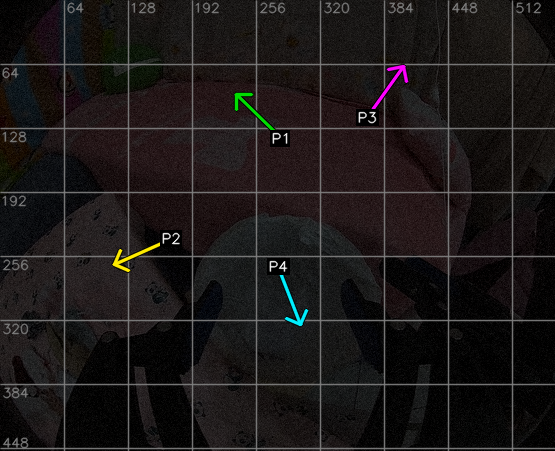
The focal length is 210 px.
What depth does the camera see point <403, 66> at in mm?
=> 527 millimetres.
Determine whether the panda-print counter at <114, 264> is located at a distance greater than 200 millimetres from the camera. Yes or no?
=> Yes.
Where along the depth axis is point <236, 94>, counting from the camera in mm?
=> 650 millimetres.
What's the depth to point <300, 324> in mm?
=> 437 millimetres.
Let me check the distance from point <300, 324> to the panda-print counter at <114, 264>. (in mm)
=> 387 millimetres.
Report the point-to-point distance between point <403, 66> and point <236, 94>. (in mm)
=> 639 millimetres.
